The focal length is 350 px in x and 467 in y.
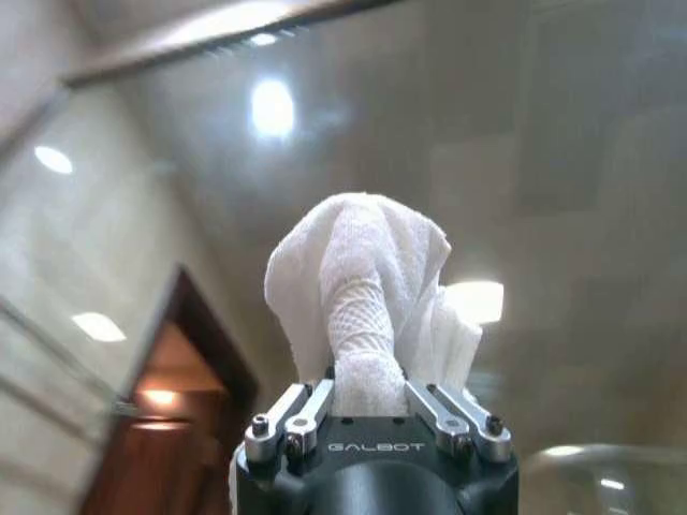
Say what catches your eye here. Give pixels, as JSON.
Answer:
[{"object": "towel", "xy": [362, 311]}]

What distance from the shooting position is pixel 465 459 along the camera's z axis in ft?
0.386

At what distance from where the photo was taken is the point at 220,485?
5.360 ft
